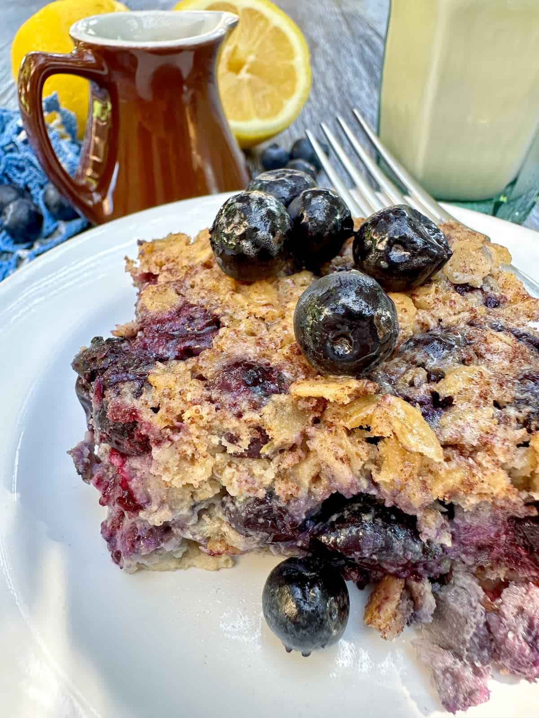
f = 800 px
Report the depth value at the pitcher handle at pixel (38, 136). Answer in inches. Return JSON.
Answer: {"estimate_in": 12.0}
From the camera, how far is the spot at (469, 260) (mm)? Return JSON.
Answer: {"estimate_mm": 244}
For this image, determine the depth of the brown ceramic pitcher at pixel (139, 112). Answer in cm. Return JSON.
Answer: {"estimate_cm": 30.6}
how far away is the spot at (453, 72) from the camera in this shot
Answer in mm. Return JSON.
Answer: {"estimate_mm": 307}
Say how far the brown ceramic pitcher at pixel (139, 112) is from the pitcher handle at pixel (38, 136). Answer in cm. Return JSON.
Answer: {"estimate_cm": 3.9}
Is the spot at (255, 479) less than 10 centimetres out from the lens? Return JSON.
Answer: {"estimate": false}
